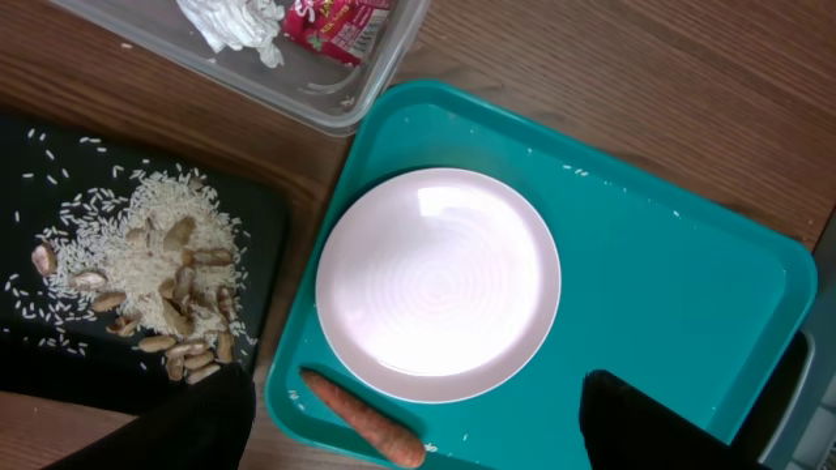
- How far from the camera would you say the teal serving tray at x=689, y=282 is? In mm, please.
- The teal serving tray at x=689, y=282 sits about 364 mm away.
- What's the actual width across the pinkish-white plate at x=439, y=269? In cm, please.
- About 18.7 cm across.
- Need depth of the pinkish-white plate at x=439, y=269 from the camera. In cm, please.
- 33.5 cm, roughly.
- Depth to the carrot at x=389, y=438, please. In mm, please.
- It's 341 mm away.
